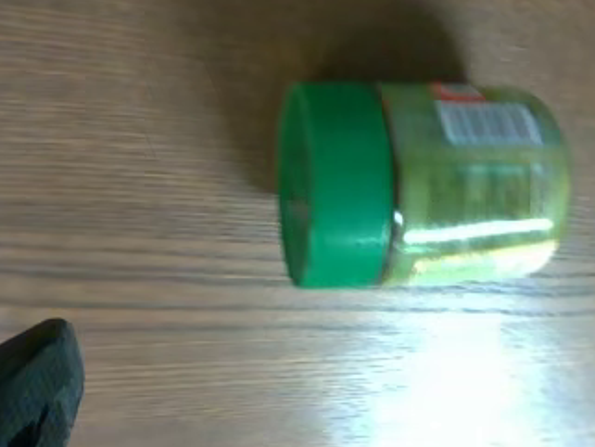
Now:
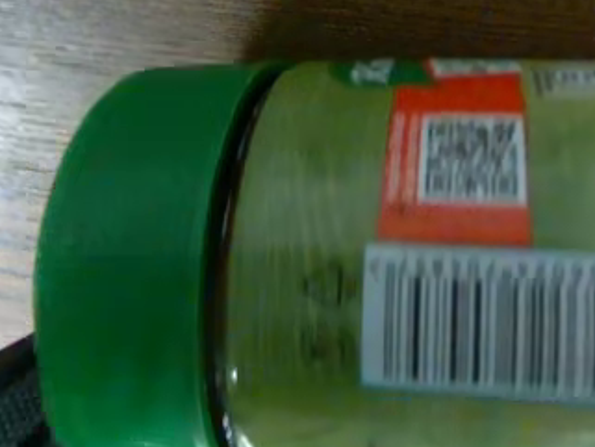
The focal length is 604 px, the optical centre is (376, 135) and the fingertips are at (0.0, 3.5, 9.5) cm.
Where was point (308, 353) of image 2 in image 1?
[435, 196]
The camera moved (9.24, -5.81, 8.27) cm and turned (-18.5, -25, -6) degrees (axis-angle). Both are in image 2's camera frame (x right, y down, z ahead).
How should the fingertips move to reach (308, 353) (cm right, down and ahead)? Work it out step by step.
Same point in image 1: (435, 196)
Lens distortion: small
Corrected for the turn = (435, 196) rotated by (18.5, 25, 6) degrees = (742, 12)
Parallax in x = 742 - 308 = 434 px
Pixels from centre = 742 - 376 = 366 px
Depth = (focal length * move right - pixels from centre * move ahead) / parallax = (604 * 9.24 - 366 * 8.27) / 434 = (5580.96 - 3026.82) / 434 = 2554.14 / 434 = 5.9 cm
Right of the camera = (x - centre x) * depth / focal length = (308 - 376) * 5.9 / 604 = -0.7 cm
Down from the camera = (y - centre y) * depth / focal length = (353 - 135) * 5.9 / 604 = 2.1 cm
Offset = (right, down, depth) - fingertips = (-0.7, 2.1, 5.9) - (0.0, 3.5, 9.5) = (-0.7, -1.4, -3.6) cm
Is that point where the fingertips would close? no
